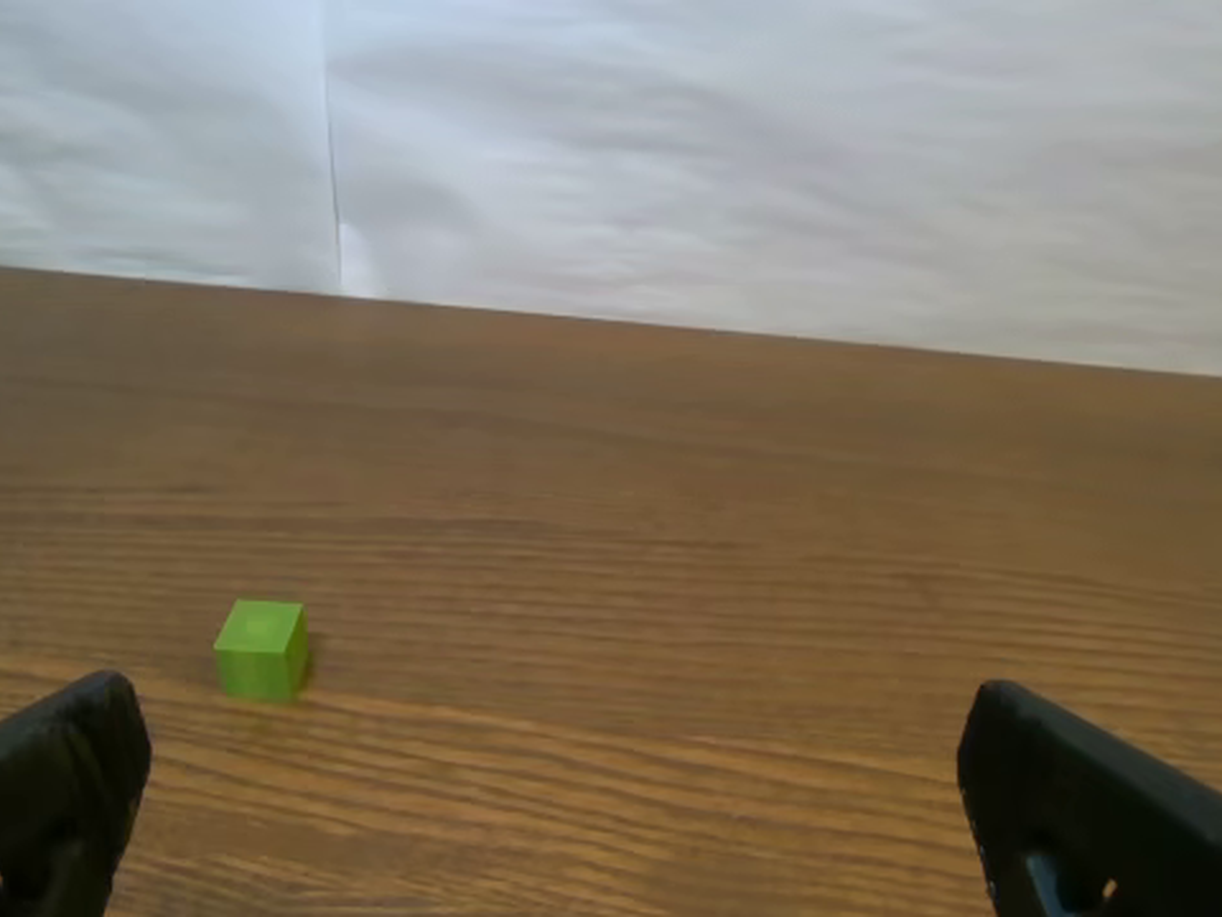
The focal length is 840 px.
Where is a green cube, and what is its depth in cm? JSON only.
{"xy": [260, 648], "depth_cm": 30.6}
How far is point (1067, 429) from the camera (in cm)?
53.2
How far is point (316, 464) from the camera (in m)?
0.45
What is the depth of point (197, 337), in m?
0.58
